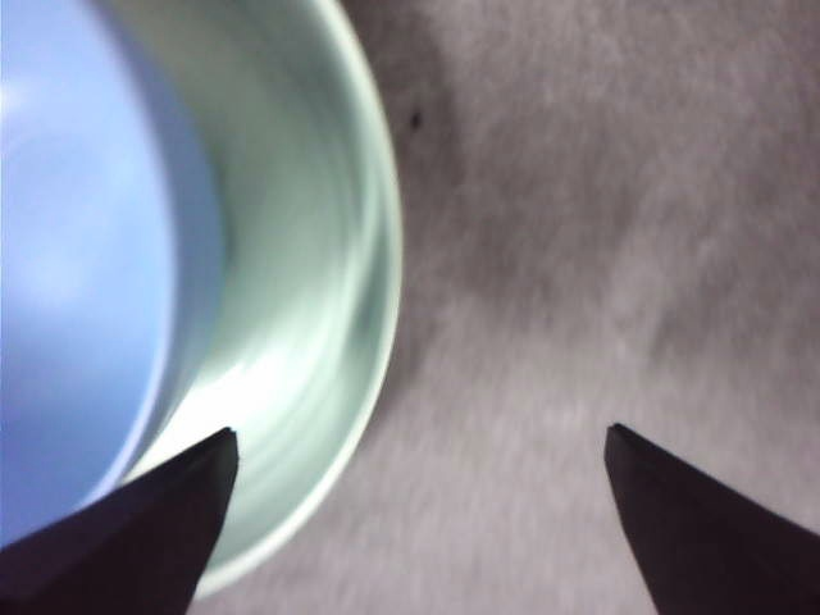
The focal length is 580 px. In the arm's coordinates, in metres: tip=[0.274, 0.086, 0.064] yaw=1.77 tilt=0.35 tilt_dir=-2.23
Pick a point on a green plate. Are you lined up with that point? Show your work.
Green plate: pixel (272, 77)
Where the gripper would land: (454, 399)
Offset right in the image ~ -0.049 m
Offset up in the image ~ 0.085 m
Image right, in the arm's axes = (cos(yaw), sin(yaw)) = (cos(1.77), sin(1.77)) = (-0.198, 0.980)
Image up, in the arm's axes = (-sin(yaw), cos(yaw)) = (-0.980, -0.198)
Move = offset right * image right + offset up * image up = -0.049 * (-0.198, 0.980) + 0.085 * (-0.980, -0.198) = (-0.074, -0.065) m
Target = tip + move = (0.274, 0.086) + (-0.074, -0.065) = (0.200, 0.021) m
Length of the move = sqrt((-0.074)**2 + (-0.065)**2) = 0.098 m
Lined up (within 0.02 m)? 0.098 >= 0.02, so no
